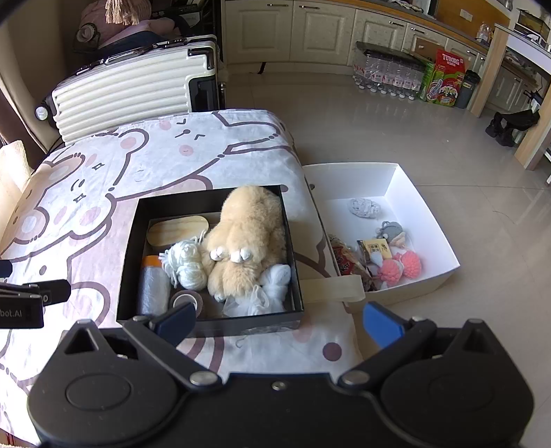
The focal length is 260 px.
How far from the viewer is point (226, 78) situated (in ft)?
2.03

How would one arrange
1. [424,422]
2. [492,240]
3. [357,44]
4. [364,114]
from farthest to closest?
[357,44], [364,114], [492,240], [424,422]

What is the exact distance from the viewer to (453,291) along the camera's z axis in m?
0.50

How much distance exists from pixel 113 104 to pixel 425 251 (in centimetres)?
85.0

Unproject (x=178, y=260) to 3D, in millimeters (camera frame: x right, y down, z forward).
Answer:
(-115, 43, 290)

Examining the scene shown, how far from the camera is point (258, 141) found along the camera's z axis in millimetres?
531

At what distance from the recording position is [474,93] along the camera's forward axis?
1.22 m

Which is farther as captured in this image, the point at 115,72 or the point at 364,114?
the point at 364,114

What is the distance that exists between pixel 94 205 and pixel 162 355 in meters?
0.48

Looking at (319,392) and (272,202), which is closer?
(319,392)

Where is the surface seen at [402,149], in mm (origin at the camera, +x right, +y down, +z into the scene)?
(476, -286, 868)

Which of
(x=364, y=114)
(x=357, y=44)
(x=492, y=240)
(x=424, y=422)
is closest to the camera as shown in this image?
(x=424, y=422)

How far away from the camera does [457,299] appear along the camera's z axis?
0.49 m

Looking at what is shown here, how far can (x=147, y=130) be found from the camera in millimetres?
561

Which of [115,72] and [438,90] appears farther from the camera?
[438,90]

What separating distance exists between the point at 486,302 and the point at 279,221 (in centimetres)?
59.4

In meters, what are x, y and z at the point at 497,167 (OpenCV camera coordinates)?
(1.074, -0.299, 0.896)

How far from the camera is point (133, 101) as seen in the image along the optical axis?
21.35 inches

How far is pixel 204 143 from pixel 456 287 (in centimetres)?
67.7

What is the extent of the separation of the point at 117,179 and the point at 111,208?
8.3 cm

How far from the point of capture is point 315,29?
1.12m

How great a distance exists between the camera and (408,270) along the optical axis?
502 mm

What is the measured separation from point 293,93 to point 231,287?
3.583 ft
